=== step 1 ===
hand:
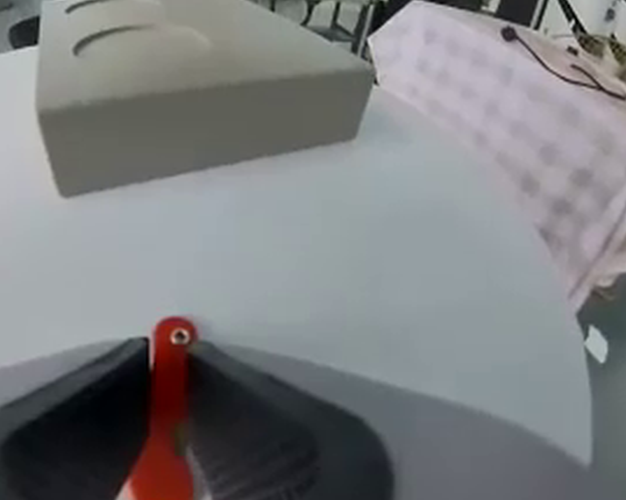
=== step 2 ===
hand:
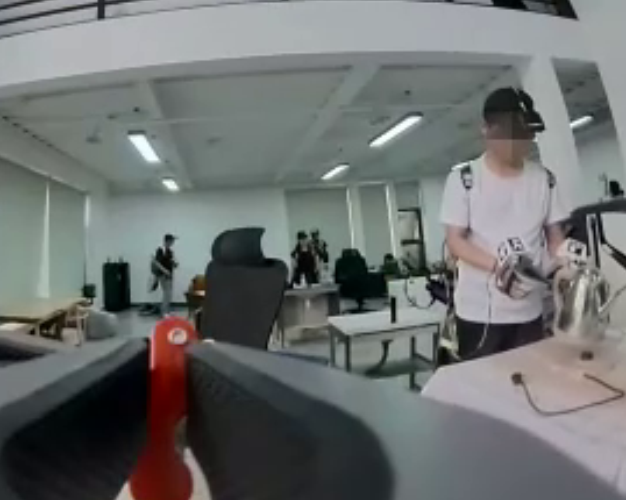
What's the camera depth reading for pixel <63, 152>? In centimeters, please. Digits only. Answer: 403.5
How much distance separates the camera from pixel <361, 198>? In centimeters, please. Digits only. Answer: 588.3
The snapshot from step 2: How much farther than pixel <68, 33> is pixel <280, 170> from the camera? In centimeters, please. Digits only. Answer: 350.4
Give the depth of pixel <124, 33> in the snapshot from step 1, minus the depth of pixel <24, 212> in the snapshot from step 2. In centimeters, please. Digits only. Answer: -333.8
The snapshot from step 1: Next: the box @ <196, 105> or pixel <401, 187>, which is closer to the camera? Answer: box @ <196, 105>
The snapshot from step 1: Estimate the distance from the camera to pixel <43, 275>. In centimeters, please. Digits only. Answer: 10.7
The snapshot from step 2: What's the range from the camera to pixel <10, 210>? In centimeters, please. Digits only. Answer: 316.0
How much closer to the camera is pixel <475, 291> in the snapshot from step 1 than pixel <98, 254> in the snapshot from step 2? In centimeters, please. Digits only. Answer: 467.1
